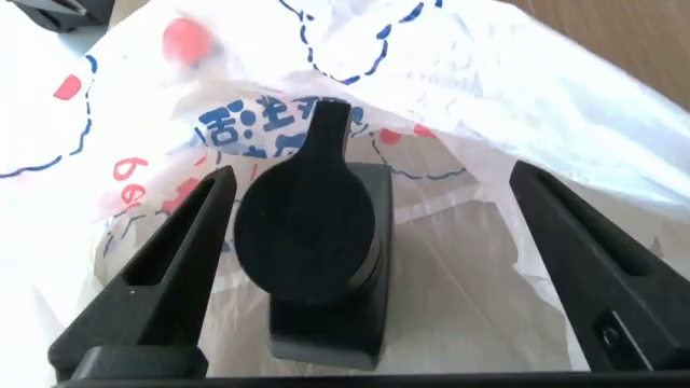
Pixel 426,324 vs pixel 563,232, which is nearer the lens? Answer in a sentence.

The closer one is pixel 563,232.

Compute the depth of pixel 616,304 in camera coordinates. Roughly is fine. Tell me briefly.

About 72 mm.

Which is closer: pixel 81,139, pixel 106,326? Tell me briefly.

pixel 106,326

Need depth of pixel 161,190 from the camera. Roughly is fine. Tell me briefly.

196 mm, roughly.

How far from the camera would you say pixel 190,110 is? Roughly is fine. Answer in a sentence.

It's 191 mm away.

